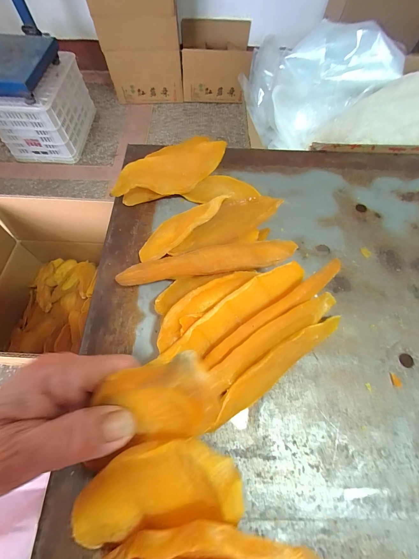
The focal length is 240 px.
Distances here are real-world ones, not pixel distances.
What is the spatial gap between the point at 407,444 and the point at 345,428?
0.178 feet

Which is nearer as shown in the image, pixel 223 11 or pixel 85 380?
pixel 85 380

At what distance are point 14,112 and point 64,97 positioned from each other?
263 millimetres

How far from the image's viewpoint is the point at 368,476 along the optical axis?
20.2cm

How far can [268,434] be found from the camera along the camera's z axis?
214mm

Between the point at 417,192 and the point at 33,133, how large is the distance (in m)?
1.600

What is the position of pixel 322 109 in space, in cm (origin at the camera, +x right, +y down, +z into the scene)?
(22.6, -34.1, 48.3)

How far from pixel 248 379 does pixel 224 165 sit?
0.919 feet

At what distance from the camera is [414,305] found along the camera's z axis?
0.272 m

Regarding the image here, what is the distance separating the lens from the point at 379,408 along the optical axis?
226mm

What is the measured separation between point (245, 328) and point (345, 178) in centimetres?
28.1

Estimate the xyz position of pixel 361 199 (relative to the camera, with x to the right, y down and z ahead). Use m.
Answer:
(0.207, -0.109, 0.328)

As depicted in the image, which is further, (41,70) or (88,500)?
(41,70)

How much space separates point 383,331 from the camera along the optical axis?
258mm

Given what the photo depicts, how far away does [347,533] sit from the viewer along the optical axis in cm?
18.7

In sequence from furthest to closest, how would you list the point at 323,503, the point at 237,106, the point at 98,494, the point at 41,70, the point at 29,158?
the point at 237,106, the point at 29,158, the point at 41,70, the point at 323,503, the point at 98,494

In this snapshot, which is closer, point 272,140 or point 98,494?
point 98,494

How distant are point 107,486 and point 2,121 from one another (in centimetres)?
166.5

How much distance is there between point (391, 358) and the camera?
0.810 ft

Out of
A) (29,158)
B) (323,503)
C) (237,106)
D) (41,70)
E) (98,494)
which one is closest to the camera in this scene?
(98,494)

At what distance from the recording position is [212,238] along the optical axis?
0.271 m

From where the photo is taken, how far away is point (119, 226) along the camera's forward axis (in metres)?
0.296

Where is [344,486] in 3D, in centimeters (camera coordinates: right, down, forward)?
(11.1, 17.1, 19.9)
